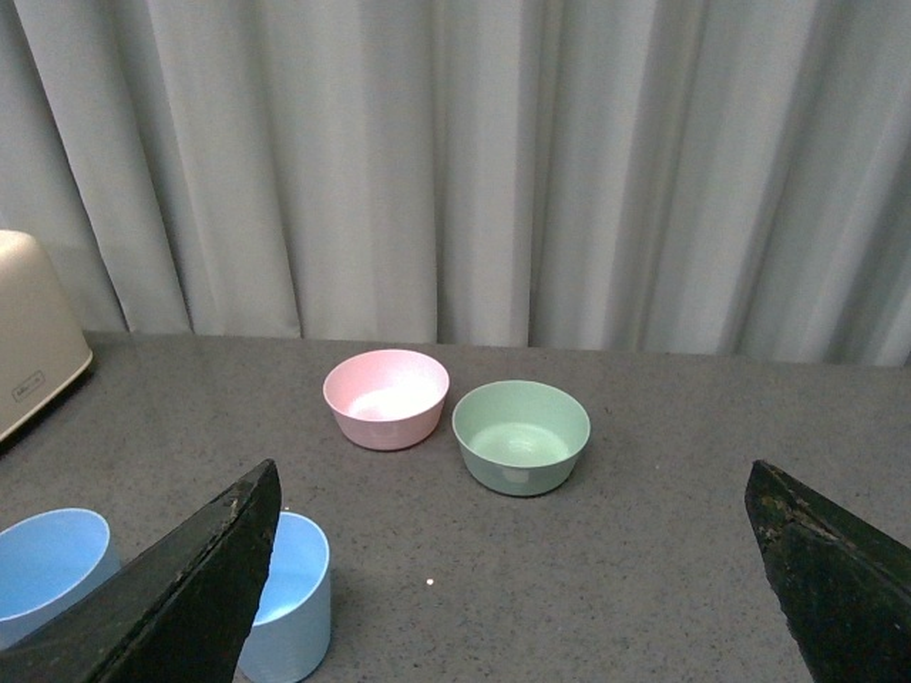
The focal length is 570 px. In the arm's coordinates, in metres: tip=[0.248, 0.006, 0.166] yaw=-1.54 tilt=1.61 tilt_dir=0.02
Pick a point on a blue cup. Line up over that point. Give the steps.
Blue cup: at (59, 554)
Where the gripper would land: below the image
Offset right in the image ≈ -0.267 m
Offset up in the image ≈ 0.177 m
Image right, in the arm's axes = (cos(yaw), sin(yaw)) = (cos(-1.54), sin(-1.54)) = (0.031, -1.000)
Image up, in the arm's axes = (-sin(yaw), cos(yaw)) = (1.000, 0.031)
Move = offset right × image right + offset up × image up = -0.267 × (0.031, -1.000) + 0.177 × (1.000, 0.031) = (0.169, 0.272) m
New position = tip + move = (0.248, 0.006) + (0.169, 0.272) = (0.417, 0.278) m
Distance to move = √(0.169² + 0.272²) = 0.320 m
Lined up already (within 0.02 m)? 0.320 ≥ 0.02, so no
